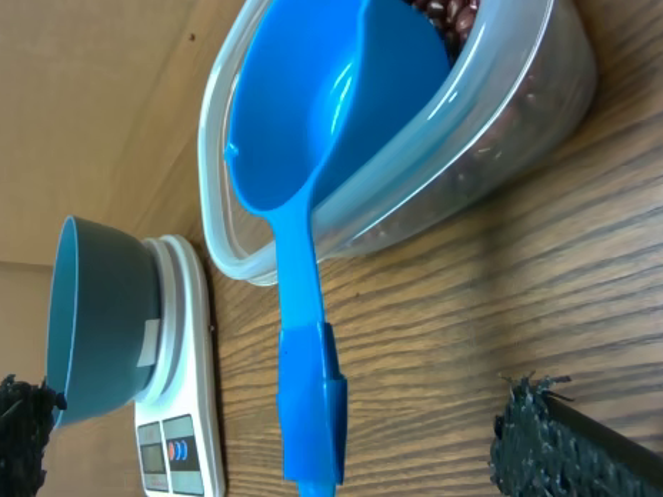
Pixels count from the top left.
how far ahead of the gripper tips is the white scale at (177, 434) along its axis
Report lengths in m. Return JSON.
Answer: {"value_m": 0.184}
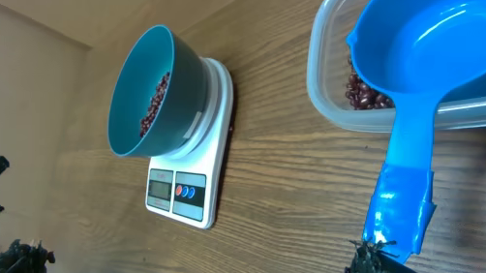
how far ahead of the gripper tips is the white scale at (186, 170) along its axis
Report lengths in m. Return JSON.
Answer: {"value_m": 0.281}
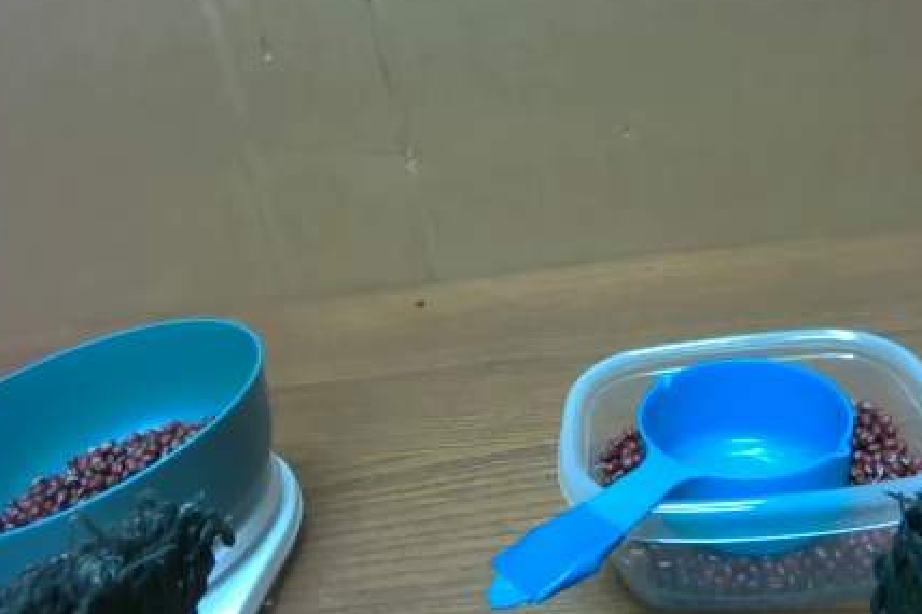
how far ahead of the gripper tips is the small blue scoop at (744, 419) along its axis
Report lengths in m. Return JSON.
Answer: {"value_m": 0.200}
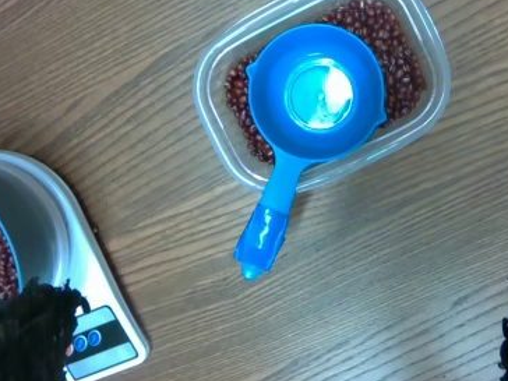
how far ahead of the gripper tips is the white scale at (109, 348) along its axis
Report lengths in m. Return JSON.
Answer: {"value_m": 0.207}
